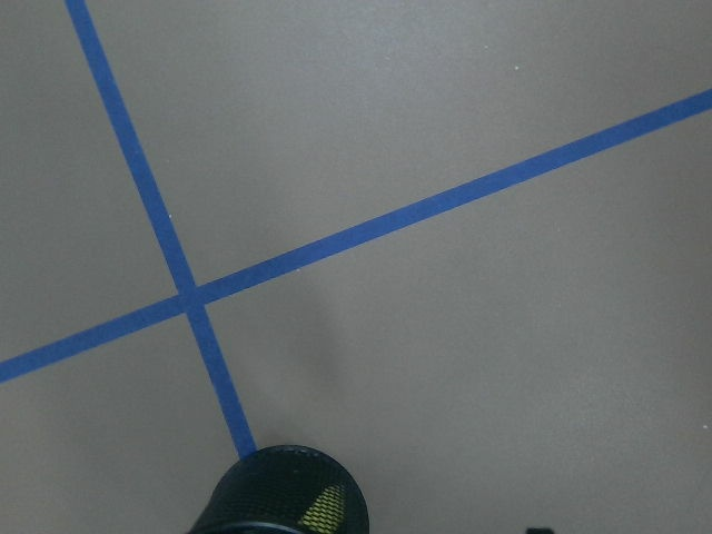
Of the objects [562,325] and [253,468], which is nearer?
[253,468]

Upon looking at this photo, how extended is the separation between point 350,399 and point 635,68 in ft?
0.752

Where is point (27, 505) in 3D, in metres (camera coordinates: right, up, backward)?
(-0.166, -0.122, -0.258)

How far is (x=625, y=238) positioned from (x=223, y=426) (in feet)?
0.749

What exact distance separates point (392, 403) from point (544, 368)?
0.080 meters

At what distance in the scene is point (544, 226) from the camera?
26.6 cm

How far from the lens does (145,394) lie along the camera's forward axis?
261mm

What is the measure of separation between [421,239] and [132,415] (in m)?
0.172

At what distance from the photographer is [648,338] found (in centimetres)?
26.3

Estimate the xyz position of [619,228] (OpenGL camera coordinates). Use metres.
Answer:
(0.136, 0.019, -0.266)

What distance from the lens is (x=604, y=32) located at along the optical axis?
272mm

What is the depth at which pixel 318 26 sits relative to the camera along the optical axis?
27.2cm

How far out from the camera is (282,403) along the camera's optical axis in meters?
0.261

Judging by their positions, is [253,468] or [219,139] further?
[219,139]

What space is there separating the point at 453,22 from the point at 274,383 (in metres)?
0.211

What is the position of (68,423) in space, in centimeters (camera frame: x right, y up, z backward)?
(-14.6, -8.0, -26.0)

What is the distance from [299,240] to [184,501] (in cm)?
14.4

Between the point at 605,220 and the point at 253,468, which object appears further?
the point at 605,220

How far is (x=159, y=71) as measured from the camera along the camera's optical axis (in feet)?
0.887

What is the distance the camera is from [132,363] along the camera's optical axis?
0.859ft

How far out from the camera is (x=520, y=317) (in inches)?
10.40
